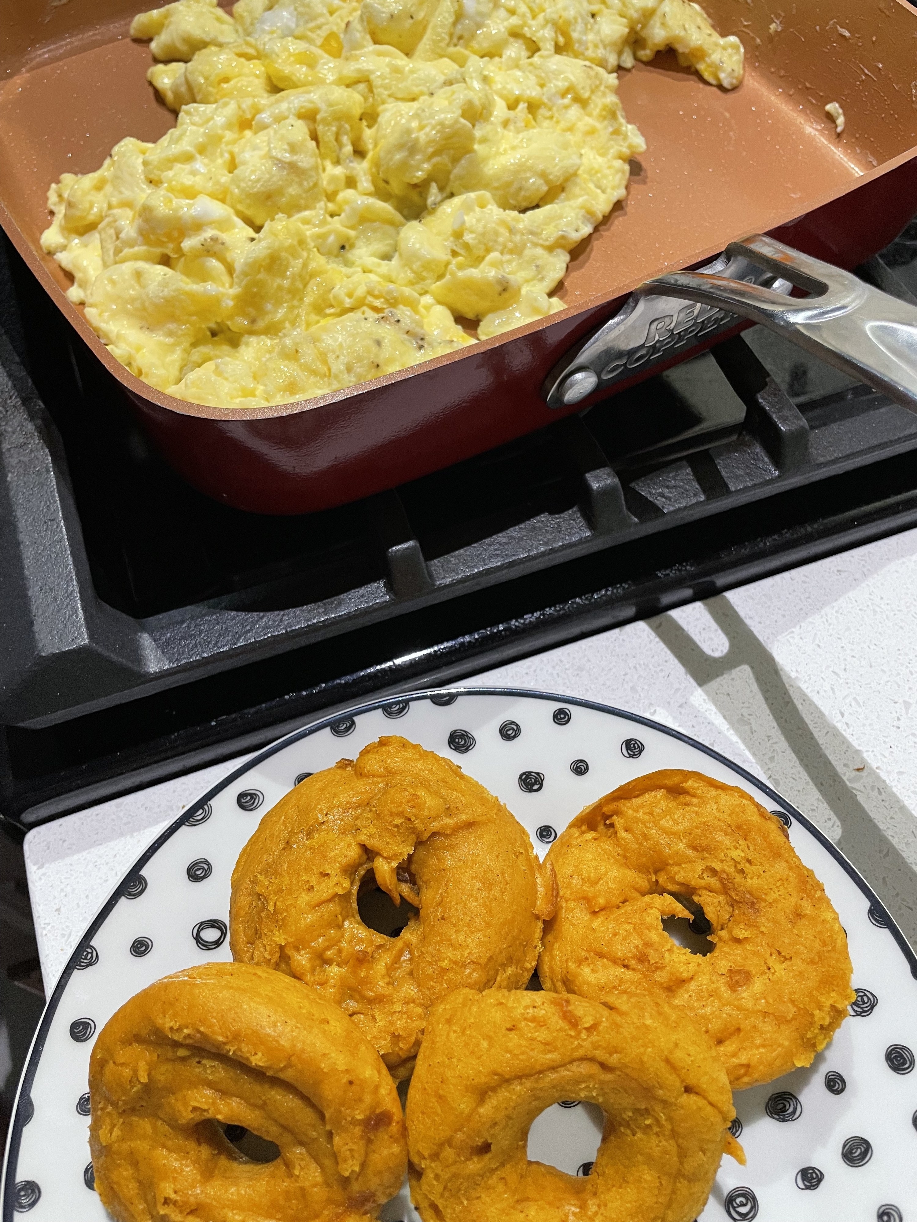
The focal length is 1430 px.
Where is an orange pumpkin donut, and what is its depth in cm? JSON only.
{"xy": [406, 862], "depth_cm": 36.7}
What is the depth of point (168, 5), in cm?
54.0
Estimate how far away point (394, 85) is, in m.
0.483
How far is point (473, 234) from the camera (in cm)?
46.3
